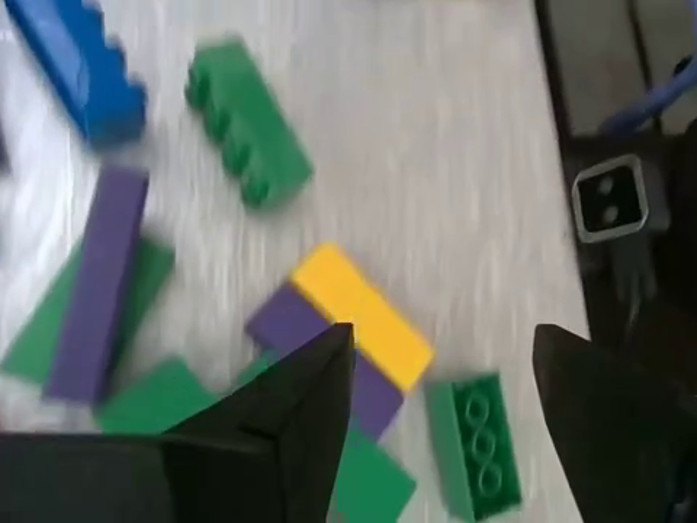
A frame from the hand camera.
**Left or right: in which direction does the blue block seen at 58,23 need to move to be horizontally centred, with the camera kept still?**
Right.

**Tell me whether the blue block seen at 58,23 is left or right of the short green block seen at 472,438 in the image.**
Left.

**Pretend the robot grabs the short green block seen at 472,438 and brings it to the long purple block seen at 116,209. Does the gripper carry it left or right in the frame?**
Left.

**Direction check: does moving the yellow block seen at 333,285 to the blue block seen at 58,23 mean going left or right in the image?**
Left.

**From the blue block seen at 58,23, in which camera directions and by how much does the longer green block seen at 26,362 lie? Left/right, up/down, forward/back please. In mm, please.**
Left 1 millimeter, down 115 millimeters, back 13 millimeters.

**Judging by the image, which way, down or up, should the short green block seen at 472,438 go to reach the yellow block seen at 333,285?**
Up.

